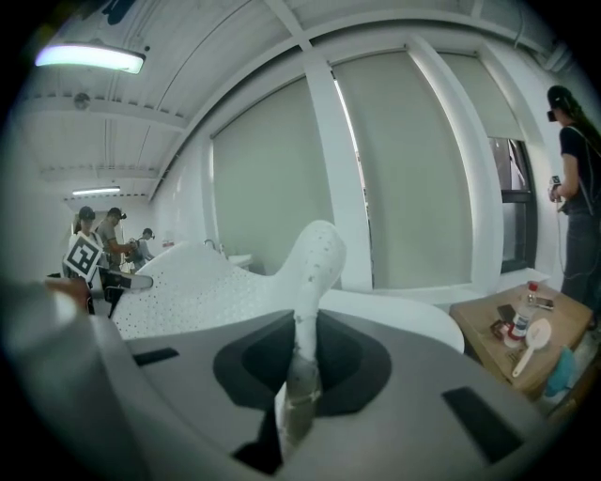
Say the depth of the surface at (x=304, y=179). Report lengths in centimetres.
111.2

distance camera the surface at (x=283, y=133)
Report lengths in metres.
1.136

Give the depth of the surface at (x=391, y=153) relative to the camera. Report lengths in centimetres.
83.3

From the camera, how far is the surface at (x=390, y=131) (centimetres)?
80.2

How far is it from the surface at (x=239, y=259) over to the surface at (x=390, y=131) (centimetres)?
163.5

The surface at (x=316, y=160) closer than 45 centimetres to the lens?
No.

